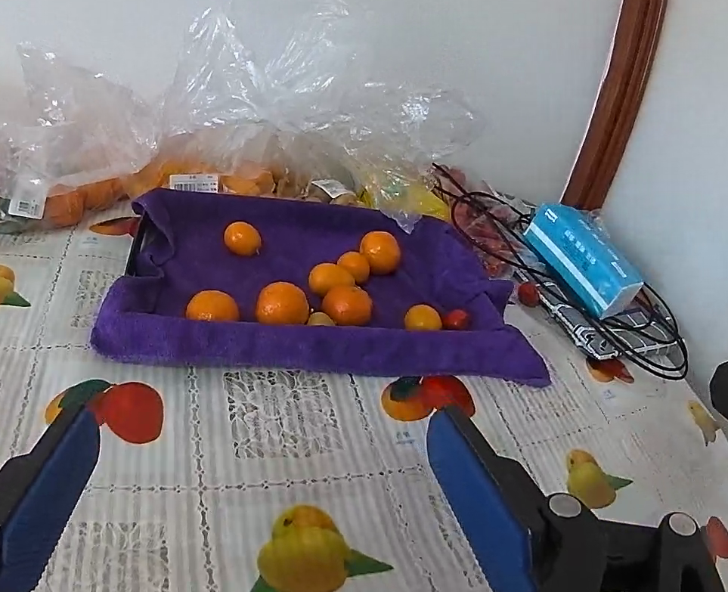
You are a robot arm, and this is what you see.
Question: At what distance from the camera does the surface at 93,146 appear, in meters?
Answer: 0.339

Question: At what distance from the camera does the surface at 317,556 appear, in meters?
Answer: 0.238

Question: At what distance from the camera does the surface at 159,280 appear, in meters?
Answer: 0.364

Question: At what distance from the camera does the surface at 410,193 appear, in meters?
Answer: 0.484

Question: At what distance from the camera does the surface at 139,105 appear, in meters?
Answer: 0.339

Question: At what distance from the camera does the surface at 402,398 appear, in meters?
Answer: 0.361

